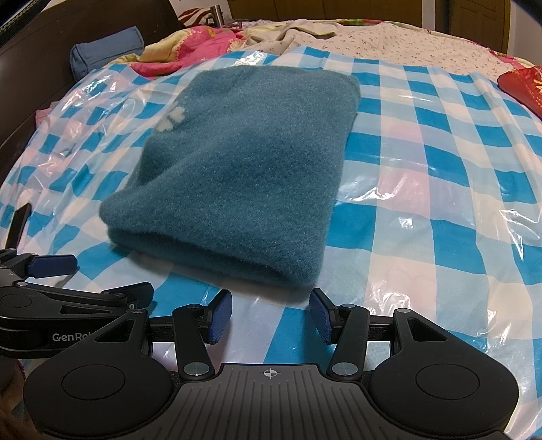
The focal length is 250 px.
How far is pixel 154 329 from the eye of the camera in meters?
0.082

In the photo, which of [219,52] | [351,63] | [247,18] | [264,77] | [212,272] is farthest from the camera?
[247,18]

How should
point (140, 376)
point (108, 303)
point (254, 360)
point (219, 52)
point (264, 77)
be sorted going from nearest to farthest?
point (140, 376)
point (108, 303)
point (254, 360)
point (264, 77)
point (219, 52)

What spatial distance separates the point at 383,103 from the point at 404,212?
0.216 m

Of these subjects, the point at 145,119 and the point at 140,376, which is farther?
the point at 145,119

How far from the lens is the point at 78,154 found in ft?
1.325

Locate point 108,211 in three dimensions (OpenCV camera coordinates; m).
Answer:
(-0.150, -0.021, 0.195)

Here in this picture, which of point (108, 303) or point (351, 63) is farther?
point (351, 63)

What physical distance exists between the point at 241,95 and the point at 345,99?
113 mm

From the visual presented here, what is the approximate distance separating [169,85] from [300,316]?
562mm

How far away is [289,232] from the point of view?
16.0cm

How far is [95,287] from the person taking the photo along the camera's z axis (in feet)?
0.595

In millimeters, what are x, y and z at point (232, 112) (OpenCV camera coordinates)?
(-42, -126, 237)

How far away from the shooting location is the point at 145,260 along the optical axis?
224mm

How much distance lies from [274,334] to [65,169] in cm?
53.2

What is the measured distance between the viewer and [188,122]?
24.6cm

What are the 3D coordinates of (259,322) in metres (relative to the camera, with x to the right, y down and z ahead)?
(-0.010, 0.063, 0.176)

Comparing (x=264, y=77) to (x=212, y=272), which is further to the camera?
(x=264, y=77)

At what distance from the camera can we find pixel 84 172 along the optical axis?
1.167 ft

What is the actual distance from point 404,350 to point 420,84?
0.489 meters

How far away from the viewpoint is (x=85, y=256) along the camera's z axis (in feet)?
0.704

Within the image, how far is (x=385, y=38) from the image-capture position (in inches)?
20.84

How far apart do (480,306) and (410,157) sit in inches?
7.01
